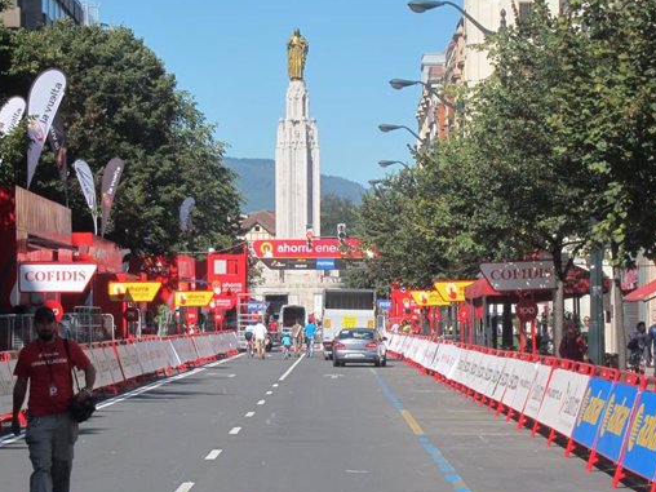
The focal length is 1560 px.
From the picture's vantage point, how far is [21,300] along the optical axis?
3758 cm

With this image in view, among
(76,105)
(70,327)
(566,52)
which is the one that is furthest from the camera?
(76,105)

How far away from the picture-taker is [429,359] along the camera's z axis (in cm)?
4931

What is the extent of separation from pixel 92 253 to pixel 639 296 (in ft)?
55.4

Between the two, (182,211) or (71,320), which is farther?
(182,211)

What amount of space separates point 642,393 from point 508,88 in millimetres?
17502

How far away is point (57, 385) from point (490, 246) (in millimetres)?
25298

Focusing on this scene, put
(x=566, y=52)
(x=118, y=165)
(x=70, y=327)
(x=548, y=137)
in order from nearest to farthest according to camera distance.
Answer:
(x=566, y=52)
(x=548, y=137)
(x=70, y=327)
(x=118, y=165)

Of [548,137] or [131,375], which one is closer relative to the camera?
[548,137]

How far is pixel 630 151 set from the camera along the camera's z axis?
1845 centimetres

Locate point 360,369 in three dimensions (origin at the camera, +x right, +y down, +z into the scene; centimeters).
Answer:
(117, 439, 5533)

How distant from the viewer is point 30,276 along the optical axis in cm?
3280

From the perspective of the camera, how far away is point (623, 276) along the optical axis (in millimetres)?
54072

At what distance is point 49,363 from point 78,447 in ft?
27.6

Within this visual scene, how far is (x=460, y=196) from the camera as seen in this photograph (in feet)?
121

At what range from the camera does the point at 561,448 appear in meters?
20.6

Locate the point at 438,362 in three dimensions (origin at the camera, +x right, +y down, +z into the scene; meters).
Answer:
(3.19, 3.35, 45.15)

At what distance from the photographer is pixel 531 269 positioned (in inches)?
1315

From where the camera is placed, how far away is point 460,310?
58.2 m

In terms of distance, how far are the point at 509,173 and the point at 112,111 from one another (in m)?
34.6

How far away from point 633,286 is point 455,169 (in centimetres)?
1999

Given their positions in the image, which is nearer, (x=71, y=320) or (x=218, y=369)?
(x=71, y=320)

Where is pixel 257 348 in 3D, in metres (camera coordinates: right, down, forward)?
(-3.33, 4.83, 73.82)
